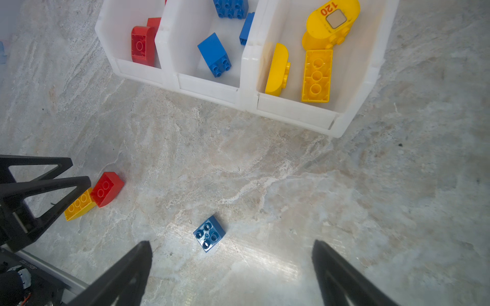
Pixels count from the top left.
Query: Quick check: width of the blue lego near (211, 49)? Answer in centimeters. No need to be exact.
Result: Around 3 centimeters, I'd say.
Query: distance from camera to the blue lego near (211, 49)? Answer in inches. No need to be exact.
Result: Looks like 10 inches.
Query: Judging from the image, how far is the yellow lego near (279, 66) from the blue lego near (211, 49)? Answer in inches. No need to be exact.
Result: Close to 4 inches.
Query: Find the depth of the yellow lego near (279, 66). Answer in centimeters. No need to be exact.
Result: Maybe 22 centimeters.
